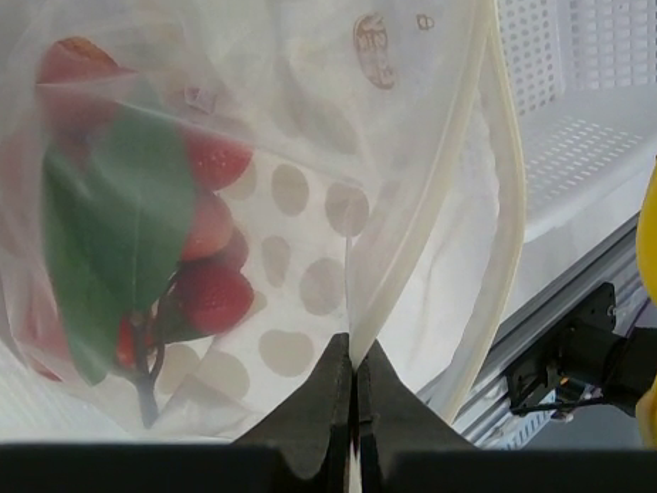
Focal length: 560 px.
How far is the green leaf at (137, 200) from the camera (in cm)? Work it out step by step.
True size ≈ 12.4 cm
Edge pixels: (122, 313), (153, 92)
Size in pixels = sqrt((153 - 122)^2 + (313 - 92)^2) = 223 px
Distance = focal length * true size / size in pixels = 560 * 12.4 / 223 = 31.1 cm
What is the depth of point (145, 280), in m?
0.294
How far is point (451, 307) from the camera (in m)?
0.513
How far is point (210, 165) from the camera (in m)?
0.330
